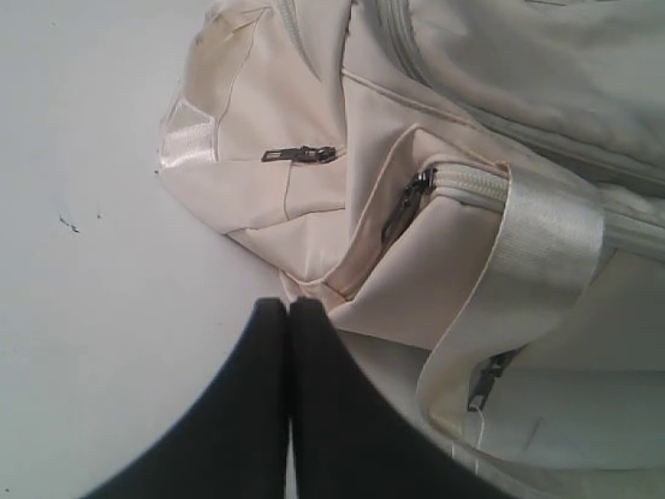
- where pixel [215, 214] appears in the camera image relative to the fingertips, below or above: above
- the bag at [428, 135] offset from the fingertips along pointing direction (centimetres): 11.4
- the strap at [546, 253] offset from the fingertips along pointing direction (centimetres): 8.8
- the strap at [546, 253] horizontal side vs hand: right
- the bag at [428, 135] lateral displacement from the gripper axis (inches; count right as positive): +2.2
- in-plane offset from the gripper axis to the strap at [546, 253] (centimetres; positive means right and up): [+9.3, -2.5]
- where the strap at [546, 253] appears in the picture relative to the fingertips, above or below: above
